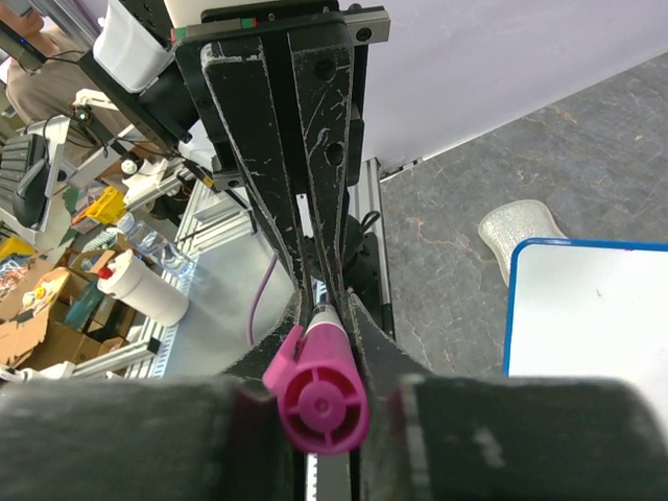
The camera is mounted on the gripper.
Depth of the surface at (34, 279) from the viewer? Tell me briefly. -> Roughly 256.7 centimetres from the viewpoint.
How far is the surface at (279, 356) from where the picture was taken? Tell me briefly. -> Maybe 8.4 centimetres.
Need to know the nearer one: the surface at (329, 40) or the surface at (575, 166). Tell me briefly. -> The nearer one is the surface at (329, 40).
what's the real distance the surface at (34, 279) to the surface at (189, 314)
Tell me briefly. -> Around 235.0 centimetres, point to point.
